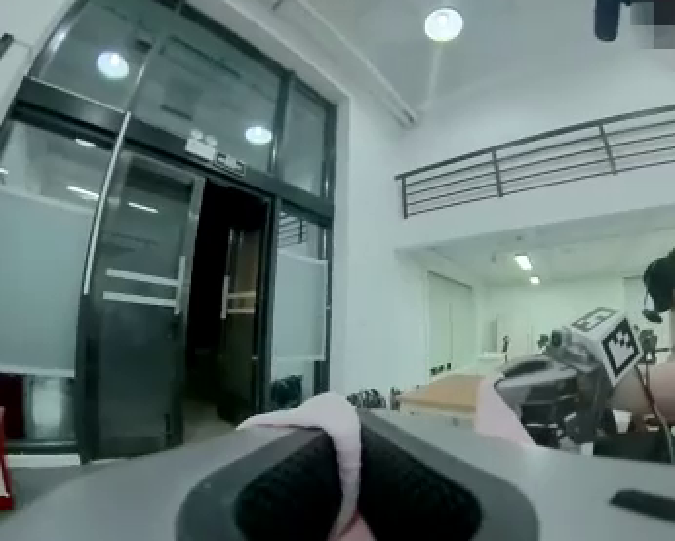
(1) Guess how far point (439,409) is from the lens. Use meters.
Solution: 1.41 m
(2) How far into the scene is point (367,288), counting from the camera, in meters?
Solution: 3.85 m
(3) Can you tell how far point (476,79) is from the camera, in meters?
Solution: 4.23 m
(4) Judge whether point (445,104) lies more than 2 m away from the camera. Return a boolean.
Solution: True
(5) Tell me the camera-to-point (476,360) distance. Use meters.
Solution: 6.79 m
